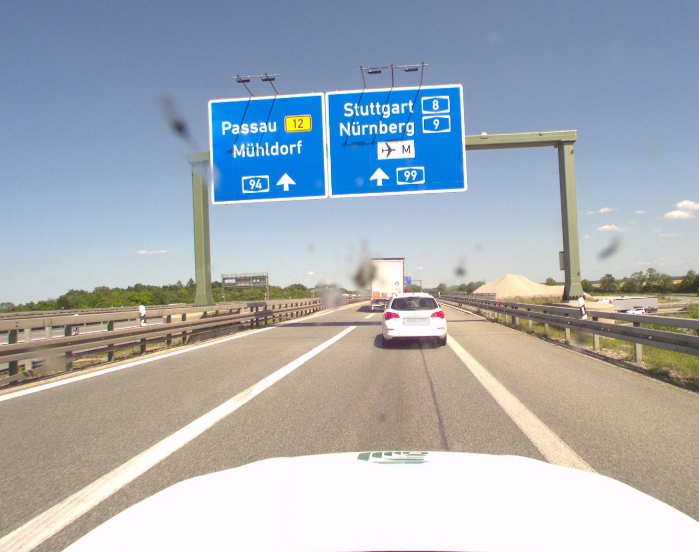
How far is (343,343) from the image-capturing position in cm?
1277

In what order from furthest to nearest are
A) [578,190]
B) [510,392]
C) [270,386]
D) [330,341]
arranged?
[578,190], [330,341], [270,386], [510,392]

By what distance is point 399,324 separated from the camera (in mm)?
10655

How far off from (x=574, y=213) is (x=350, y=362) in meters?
11.6

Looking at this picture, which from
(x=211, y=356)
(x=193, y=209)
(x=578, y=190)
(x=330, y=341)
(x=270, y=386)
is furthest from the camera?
(x=193, y=209)

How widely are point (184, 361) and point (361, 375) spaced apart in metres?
4.81

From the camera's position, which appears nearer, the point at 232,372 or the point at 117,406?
the point at 117,406

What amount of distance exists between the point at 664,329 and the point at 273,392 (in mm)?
6658

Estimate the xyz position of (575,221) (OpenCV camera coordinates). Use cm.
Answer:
(865, -208, 1597)

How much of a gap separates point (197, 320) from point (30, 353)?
6.41 m

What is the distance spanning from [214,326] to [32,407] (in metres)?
11.0

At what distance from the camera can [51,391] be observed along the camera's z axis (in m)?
7.53

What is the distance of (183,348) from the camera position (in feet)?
43.2

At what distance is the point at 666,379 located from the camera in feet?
21.7

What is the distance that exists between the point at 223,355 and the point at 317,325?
30.2 feet

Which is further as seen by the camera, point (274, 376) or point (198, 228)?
point (198, 228)

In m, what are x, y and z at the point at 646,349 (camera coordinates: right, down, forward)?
(6.29, 1.52, 8.65)

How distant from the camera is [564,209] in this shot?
16290 millimetres

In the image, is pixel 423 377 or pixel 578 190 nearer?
pixel 423 377

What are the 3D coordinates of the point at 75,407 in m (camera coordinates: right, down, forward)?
(-3.73, 1.78, 6.28)

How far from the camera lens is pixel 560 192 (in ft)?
54.1

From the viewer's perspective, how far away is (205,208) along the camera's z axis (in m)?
18.1

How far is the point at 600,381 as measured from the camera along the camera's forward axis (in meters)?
6.51
